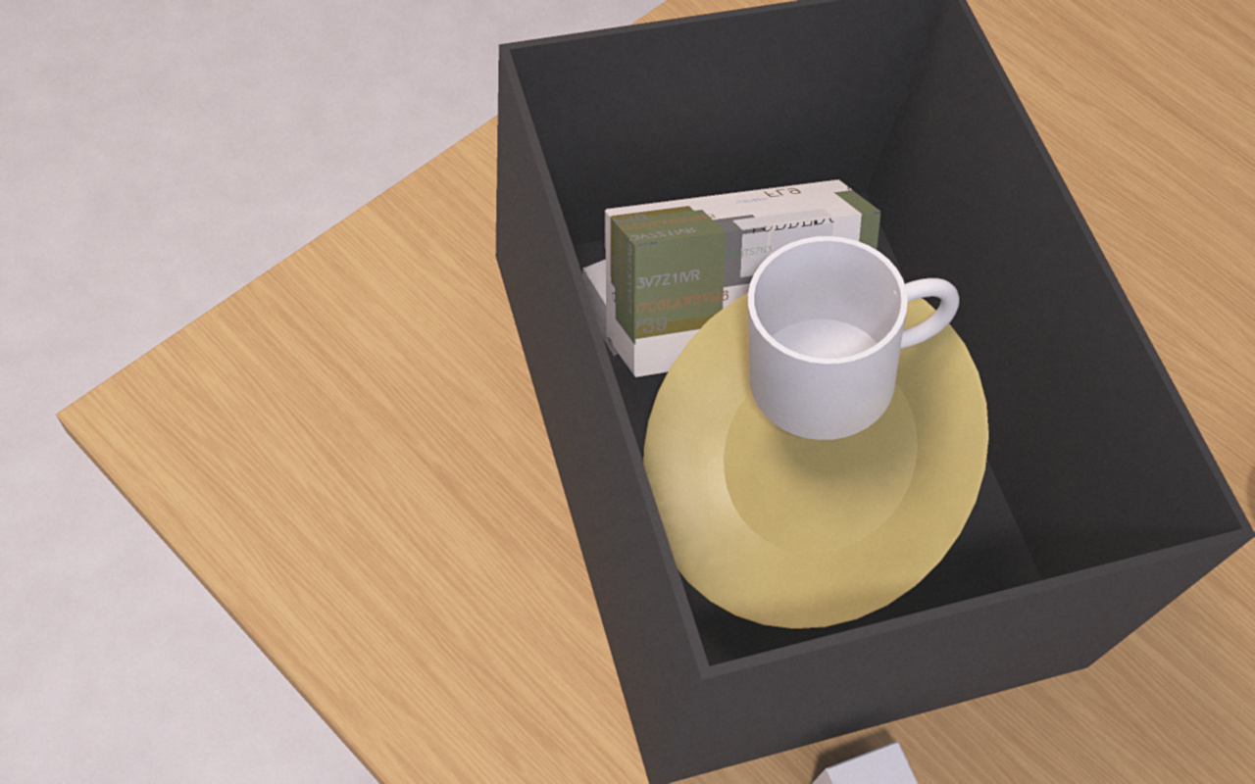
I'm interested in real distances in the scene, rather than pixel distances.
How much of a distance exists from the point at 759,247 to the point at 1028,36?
1.473 ft

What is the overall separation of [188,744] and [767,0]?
1.110 m

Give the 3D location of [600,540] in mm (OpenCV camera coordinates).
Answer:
(-16, 89, 805)

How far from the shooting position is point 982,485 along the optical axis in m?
0.932

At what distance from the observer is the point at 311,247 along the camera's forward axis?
979 mm

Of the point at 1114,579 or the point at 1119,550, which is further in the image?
the point at 1119,550

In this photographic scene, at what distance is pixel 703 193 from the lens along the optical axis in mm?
988

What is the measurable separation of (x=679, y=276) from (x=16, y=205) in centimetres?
148.0

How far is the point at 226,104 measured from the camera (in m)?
2.105

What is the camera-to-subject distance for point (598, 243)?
1.002 meters

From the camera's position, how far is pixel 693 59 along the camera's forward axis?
85.4 cm

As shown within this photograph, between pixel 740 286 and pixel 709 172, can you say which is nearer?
pixel 740 286

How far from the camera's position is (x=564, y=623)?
858 millimetres

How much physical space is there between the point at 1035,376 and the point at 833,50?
0.251 m

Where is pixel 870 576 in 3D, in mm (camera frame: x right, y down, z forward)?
(140, 107, 777)

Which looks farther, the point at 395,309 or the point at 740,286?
the point at 395,309

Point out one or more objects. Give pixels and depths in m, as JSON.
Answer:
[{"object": "plate", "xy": [808, 498], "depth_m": 0.821}]

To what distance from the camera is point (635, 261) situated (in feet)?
2.727
